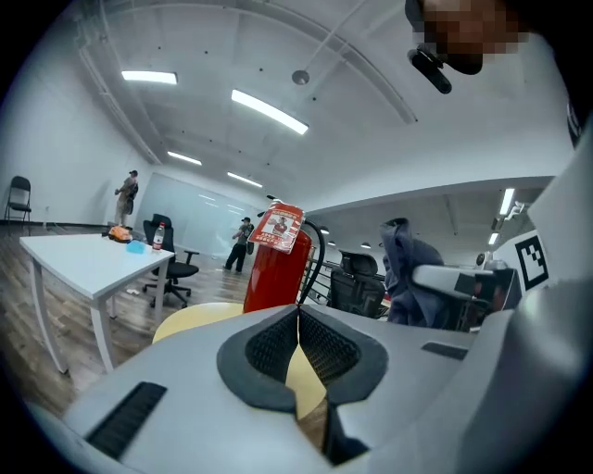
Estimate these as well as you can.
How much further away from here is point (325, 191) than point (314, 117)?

The front-to-back separation from point (314, 117) back to point (325, 191) is 0.92 meters.

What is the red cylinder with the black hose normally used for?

Putting out small fires

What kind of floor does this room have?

Wood-look flooring

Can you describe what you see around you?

My gripper's jaws are in front of me, with a red fire extinguisher standing on a round yellowish surface just beyond them. To the left there is a white table with a bottle and a few small items on it, next to a black office chair. Two people in caps stand further back in a large room with white walls and long ceiling lights.

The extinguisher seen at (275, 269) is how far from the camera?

Looking through the camera, the extinguisher seen at (275, 269) is about 0.31 meters away.

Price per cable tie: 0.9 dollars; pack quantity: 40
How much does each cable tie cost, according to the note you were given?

Each cable tie costs 0.9 dollars.

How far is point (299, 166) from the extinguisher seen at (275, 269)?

The extinguisher seen at (275, 269) lies at a distance from point (299, 166) of about 4.55 meters.

